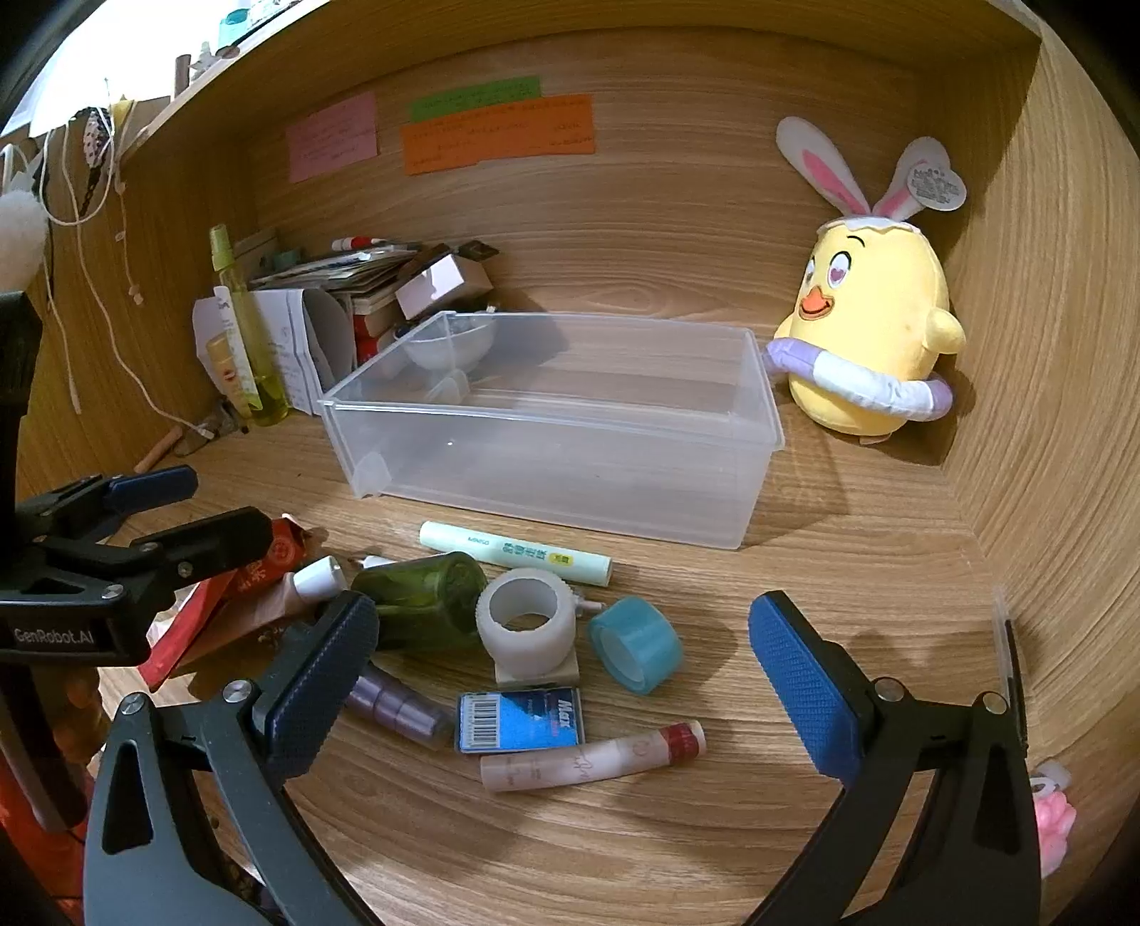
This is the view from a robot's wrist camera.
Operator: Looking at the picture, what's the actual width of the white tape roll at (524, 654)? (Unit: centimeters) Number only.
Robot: 3.6
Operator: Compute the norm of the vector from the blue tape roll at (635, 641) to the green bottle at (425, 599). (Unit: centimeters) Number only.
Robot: 8.1
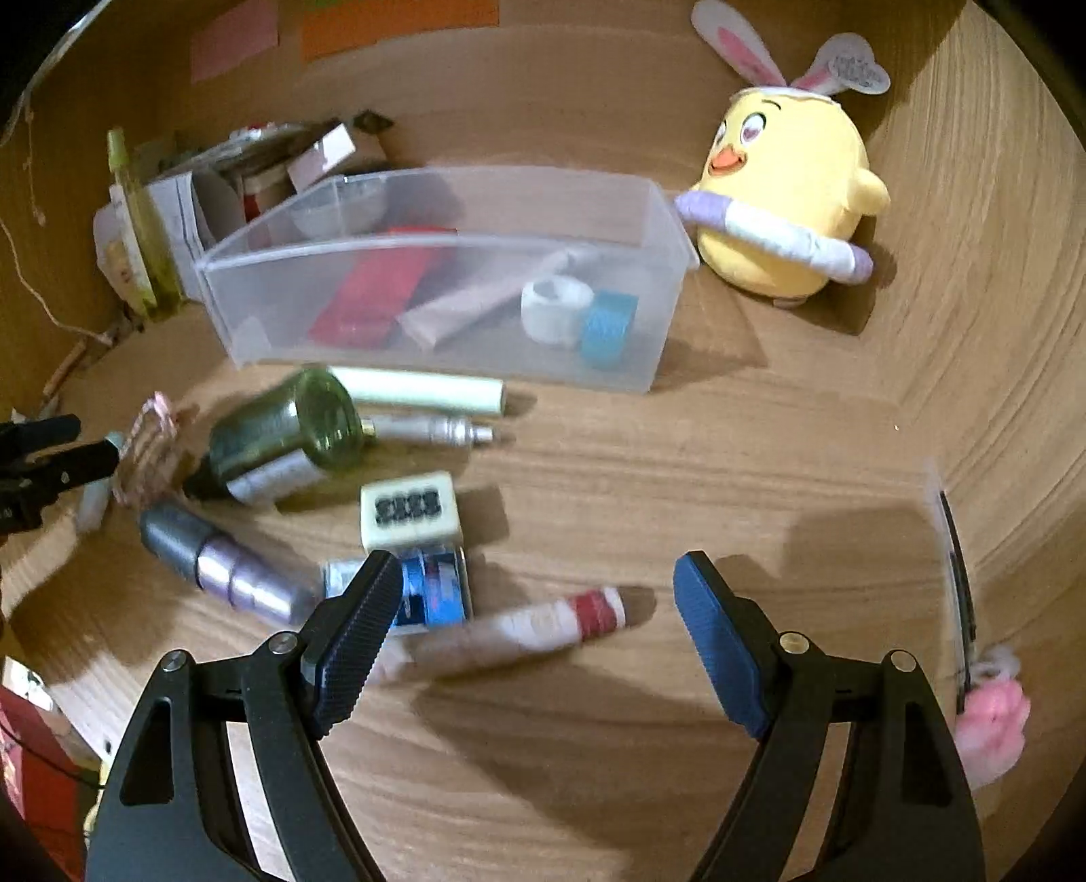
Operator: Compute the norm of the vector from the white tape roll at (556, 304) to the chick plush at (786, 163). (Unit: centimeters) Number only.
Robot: 19.5
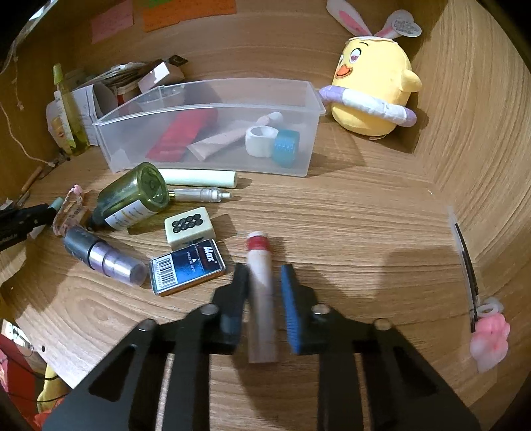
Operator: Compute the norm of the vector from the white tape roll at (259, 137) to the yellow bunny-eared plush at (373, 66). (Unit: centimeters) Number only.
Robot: 20.2
